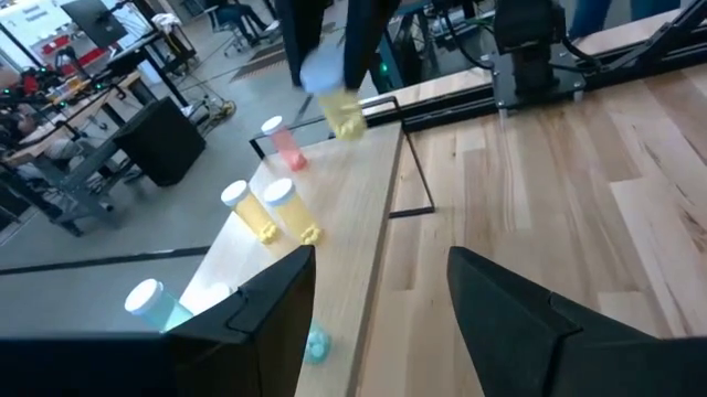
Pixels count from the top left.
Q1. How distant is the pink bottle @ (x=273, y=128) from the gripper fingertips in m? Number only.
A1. 0.316

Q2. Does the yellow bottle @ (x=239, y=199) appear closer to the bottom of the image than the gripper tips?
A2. no

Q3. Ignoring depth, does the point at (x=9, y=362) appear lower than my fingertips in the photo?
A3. yes

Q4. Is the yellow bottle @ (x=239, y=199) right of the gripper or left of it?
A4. left

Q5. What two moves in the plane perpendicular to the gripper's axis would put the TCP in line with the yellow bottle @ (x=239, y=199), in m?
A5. left by 0.113, down by 0.049

